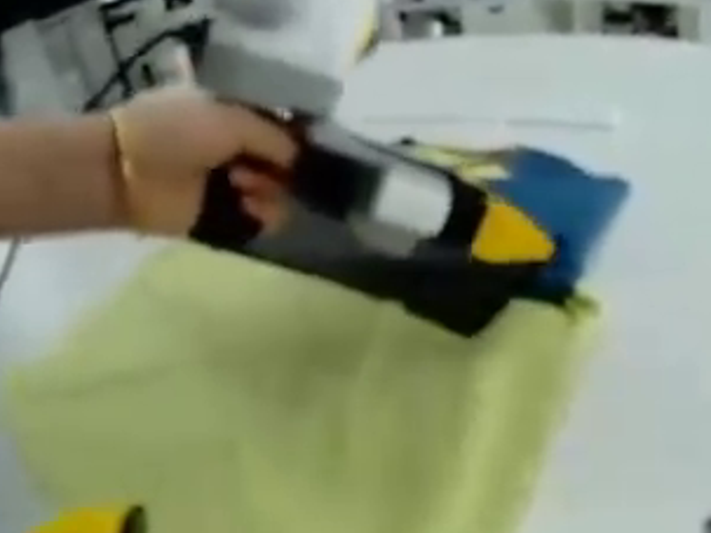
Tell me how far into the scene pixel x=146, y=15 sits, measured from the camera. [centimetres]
The camera is 507.3 cm from pixel x=146, y=15.
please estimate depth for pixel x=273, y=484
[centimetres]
Roughly 19.9 cm from the viewpoint.
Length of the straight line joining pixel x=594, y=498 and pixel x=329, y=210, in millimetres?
My estimate is 164 mm.
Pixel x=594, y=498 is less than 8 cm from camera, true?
No
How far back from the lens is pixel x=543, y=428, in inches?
Roughly 7.3 in from the viewpoint.
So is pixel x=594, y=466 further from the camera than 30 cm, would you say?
No
